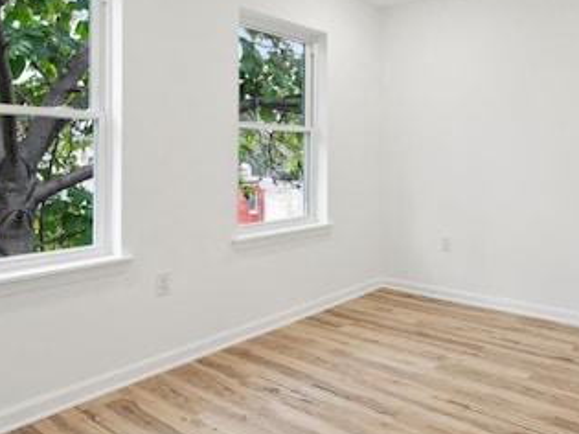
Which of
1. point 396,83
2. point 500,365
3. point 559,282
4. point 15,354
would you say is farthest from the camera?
point 396,83

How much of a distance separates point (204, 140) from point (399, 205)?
203cm

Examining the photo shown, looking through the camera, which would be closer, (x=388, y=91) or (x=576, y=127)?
(x=576, y=127)

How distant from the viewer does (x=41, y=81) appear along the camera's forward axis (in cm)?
256

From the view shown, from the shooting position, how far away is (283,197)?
3921mm

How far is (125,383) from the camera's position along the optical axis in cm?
285

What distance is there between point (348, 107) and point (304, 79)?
443 mm

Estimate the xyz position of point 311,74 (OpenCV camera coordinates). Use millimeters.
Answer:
(186, -1134, 4027)

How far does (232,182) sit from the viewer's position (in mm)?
3323

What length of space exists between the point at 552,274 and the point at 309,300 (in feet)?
5.77

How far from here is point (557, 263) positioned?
361 cm

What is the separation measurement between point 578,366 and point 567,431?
0.77 m

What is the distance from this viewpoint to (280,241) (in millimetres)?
3681

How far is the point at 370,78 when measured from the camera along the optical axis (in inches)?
172

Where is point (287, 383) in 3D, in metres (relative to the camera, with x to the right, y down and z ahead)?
(0.01, 0.84, 2.83)

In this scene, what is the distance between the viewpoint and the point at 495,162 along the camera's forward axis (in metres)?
3.86

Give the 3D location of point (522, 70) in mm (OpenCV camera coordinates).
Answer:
(1732, -1084, 3638)

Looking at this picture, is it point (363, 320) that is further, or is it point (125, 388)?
point (363, 320)

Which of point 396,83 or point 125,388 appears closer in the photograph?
point 125,388

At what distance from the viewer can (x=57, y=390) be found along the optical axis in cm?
261

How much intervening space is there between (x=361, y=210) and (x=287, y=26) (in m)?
1.63

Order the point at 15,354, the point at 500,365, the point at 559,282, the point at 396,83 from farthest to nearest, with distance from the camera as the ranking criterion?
the point at 396,83, the point at 559,282, the point at 500,365, the point at 15,354

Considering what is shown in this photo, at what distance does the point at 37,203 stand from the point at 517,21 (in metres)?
3.34
